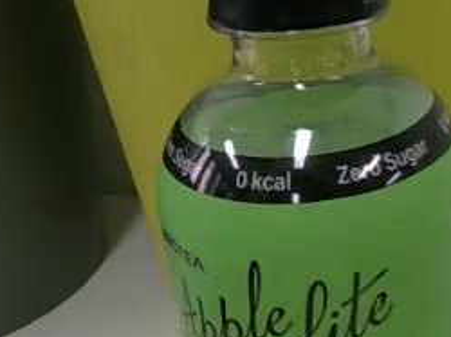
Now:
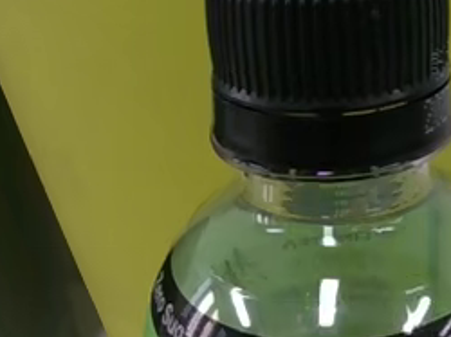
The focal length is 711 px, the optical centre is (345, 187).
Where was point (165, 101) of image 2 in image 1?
out of view
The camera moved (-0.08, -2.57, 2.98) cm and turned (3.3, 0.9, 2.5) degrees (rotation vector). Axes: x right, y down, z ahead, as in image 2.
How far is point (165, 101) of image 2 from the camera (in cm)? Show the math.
In image 1: out of view, so can't triangulate
Depth ≈ 15.8 cm
